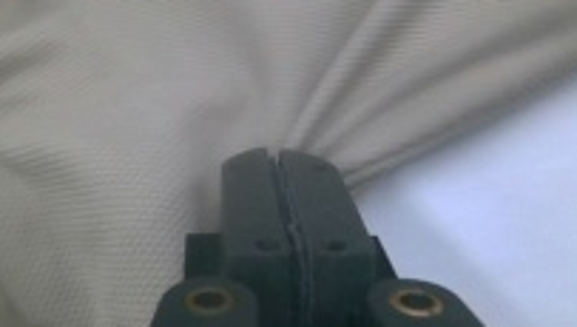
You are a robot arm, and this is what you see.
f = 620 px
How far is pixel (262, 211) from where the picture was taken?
approximately 8.3 centimeters
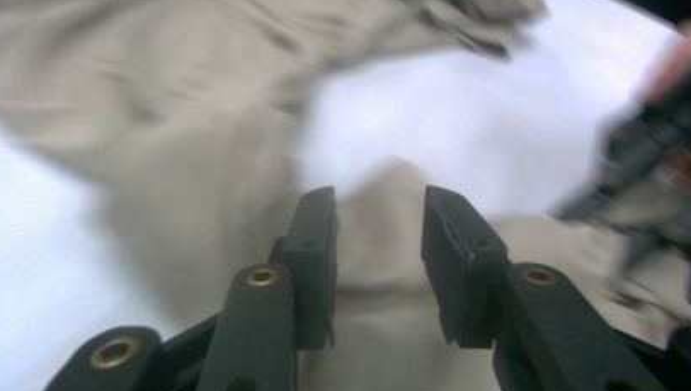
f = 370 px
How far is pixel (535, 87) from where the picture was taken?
approximately 28.5 centimeters
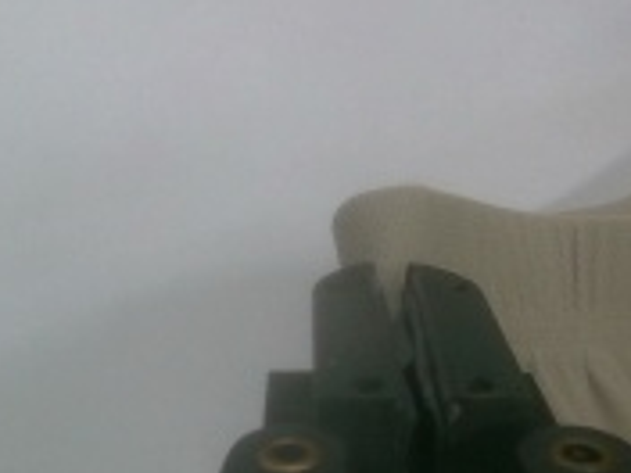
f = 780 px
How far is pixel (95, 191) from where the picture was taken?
approximately 19.6 centimeters
